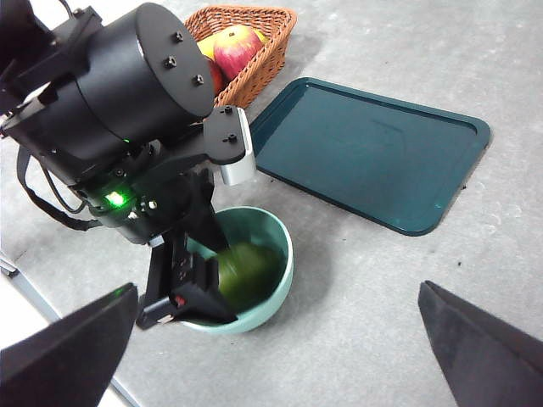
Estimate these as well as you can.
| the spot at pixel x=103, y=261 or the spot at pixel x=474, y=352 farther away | The spot at pixel x=103, y=261 |
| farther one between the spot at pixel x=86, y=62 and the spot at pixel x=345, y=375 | The spot at pixel x=345, y=375 |
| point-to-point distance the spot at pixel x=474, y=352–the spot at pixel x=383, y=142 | 36.7 cm |
